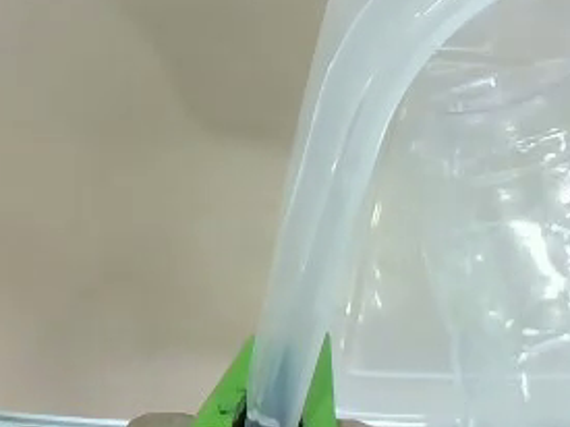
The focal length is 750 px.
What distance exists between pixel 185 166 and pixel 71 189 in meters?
0.049

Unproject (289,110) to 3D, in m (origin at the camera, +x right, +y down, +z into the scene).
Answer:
(0.002, -0.042, 0.304)

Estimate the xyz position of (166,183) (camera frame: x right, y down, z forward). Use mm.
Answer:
(-49, -12, 310)

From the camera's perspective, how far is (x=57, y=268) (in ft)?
1.052

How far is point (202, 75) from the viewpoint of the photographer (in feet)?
0.955

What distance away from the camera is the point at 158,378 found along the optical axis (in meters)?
0.358

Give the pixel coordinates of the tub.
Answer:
(564,210)

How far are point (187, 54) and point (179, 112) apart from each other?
0.96 inches

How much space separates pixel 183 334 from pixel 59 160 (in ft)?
0.341

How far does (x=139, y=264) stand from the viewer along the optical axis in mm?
326

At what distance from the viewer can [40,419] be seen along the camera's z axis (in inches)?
14.27

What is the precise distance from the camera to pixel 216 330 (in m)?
0.350

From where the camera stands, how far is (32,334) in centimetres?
33.5

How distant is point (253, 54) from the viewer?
29.0 centimetres
